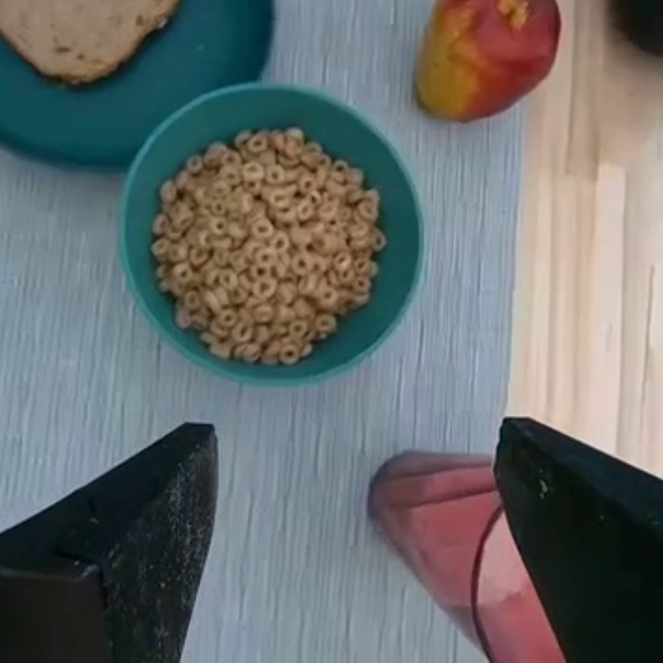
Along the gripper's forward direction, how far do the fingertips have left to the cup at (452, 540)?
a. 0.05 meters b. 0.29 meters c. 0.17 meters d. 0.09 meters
d

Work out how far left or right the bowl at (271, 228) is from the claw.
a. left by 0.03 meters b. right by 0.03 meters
a

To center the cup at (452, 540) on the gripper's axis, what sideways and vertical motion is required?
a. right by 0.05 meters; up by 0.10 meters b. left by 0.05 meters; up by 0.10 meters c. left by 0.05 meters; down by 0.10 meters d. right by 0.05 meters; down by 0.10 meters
d

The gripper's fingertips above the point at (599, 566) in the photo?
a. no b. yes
b

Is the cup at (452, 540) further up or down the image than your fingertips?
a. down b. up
a

